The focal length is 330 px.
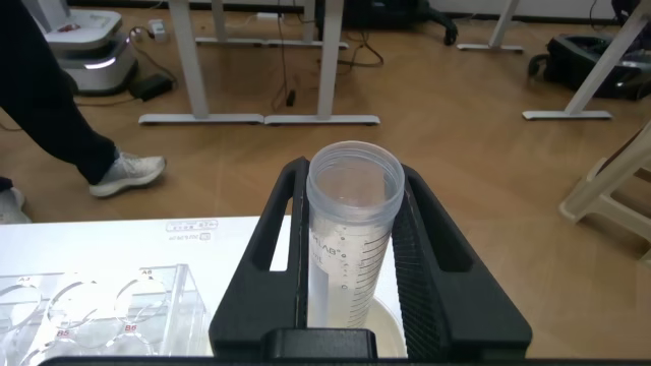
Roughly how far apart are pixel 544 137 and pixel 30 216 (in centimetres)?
235.9

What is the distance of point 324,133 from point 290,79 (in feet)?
1.849

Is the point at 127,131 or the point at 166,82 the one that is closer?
the point at 127,131

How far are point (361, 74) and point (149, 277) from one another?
2073 millimetres

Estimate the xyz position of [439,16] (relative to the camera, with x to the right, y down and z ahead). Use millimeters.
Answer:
(900, -1303, 2516)

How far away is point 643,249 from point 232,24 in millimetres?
2777

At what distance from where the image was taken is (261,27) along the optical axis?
254.5cm

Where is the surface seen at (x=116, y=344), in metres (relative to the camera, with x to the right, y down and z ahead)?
(-0.122, 0.093, 0.193)

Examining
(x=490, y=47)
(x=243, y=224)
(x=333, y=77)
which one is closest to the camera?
(x=243, y=224)

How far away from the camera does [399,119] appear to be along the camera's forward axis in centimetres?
178.0

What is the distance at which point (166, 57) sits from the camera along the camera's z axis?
2.094 metres

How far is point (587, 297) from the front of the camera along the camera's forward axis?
1105mm

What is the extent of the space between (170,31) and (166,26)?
4.80 inches

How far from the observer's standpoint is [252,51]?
2228 mm

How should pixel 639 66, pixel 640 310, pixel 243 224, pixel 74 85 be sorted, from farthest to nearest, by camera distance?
pixel 639 66, pixel 74 85, pixel 640 310, pixel 243 224

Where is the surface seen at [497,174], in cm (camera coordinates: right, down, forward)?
(81.5, -5.6, 152.8)

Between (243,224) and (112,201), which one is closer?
(243,224)

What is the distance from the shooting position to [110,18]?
1736 mm

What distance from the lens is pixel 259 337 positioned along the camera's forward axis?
0.071 meters

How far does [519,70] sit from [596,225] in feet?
4.752

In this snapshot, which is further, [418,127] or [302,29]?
[302,29]

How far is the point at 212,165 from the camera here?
1425 mm

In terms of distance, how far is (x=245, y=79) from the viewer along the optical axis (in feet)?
6.417
